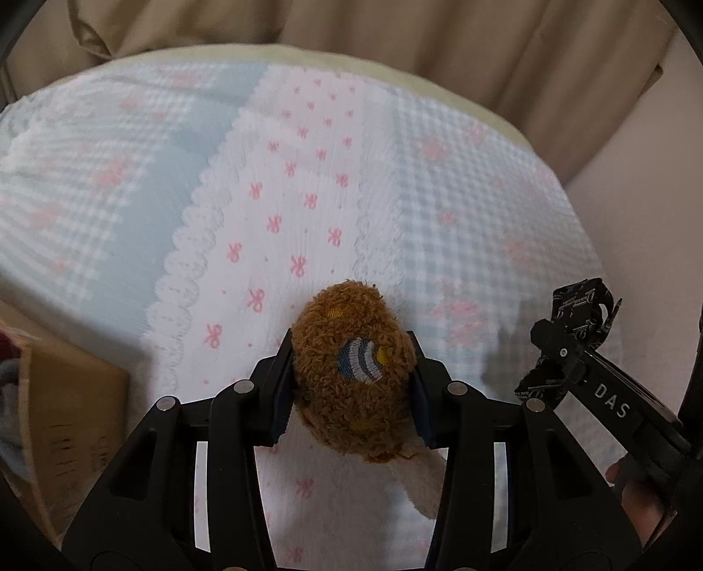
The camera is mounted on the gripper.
> Find the depth of point column 402, row 179.
A) 63.4cm
B) 26.4cm
C) 40.9cm
B
> the depth at point column 163, row 102?
A) 12.2cm
B) 45.7cm
C) 23.6cm
C
> Depth of point column 362, row 350 from the viewer?
A) 2.3cm
B) 9.4cm
C) 18.8cm
D) 4.7cm
B
